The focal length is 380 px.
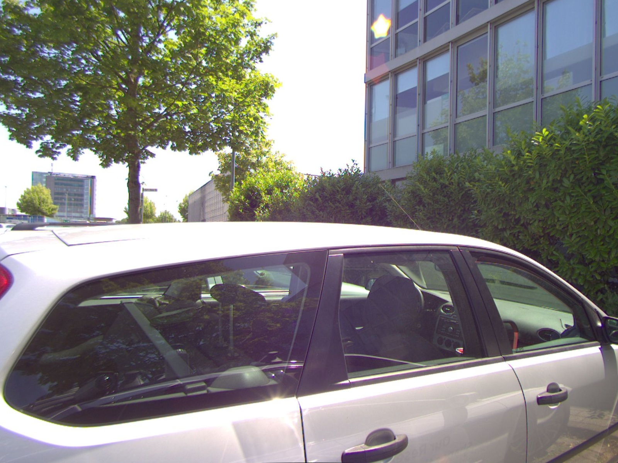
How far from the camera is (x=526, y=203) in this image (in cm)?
512

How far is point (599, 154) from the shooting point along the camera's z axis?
4.54 metres

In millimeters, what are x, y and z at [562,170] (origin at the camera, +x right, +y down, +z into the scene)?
(3242, -748, 4850)

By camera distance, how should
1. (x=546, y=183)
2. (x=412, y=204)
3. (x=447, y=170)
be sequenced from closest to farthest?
1. (x=546, y=183)
2. (x=447, y=170)
3. (x=412, y=204)

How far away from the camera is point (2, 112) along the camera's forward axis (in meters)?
8.79

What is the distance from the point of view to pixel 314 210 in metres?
9.17

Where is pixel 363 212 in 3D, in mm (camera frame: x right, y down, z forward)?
(1289, -438, 8970)

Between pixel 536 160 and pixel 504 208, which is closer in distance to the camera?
pixel 536 160

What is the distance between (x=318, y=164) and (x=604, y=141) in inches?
255

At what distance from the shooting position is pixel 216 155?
20096mm

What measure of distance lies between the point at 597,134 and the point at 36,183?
9024 centimetres

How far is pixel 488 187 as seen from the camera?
18.2 ft

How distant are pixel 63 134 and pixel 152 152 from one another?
106 inches

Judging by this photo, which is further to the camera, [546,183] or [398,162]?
[398,162]

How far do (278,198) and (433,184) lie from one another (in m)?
5.63

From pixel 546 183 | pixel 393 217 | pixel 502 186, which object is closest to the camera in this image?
pixel 546 183

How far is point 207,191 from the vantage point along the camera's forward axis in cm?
5586

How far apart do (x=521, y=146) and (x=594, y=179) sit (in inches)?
39.3

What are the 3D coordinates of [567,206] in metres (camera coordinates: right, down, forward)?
(3.22, -0.30, 4.71)

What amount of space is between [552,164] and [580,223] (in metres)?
0.79

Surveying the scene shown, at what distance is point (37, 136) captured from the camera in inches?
344

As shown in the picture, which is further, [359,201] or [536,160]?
[359,201]

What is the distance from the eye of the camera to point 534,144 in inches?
200
